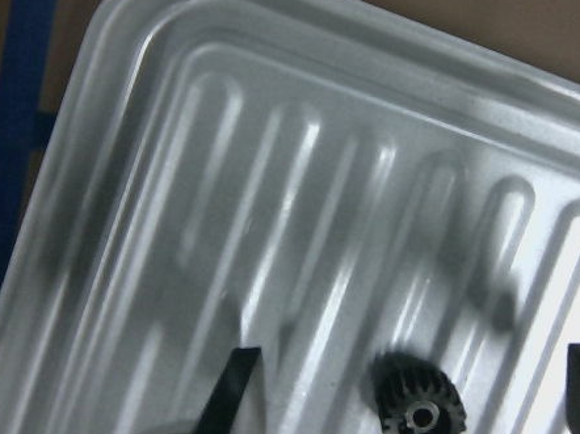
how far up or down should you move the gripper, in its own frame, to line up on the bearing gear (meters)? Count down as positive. +0.006
